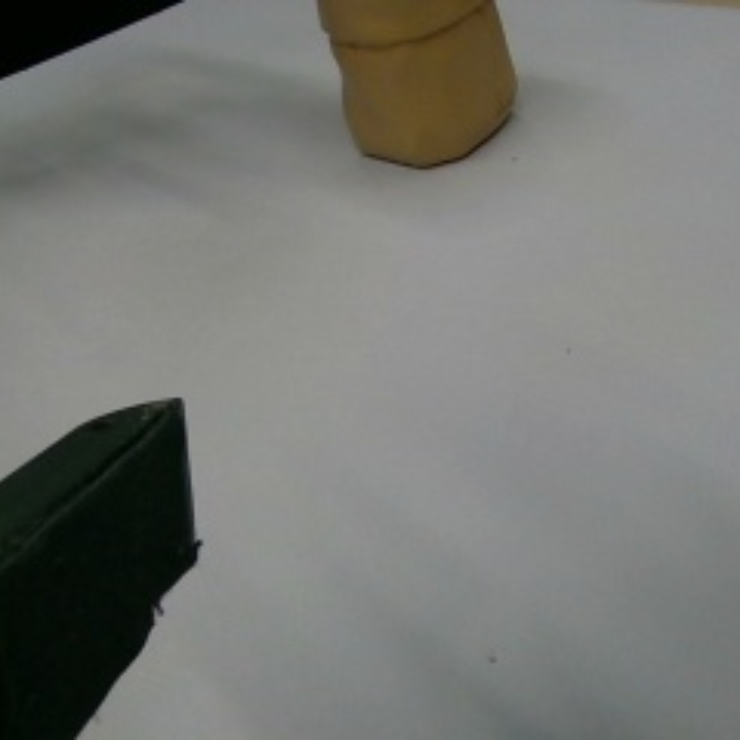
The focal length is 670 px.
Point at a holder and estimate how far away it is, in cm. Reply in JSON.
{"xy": [420, 78], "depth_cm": 27.9}
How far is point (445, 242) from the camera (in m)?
0.267
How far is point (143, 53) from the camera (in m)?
0.504
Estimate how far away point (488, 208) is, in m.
0.278
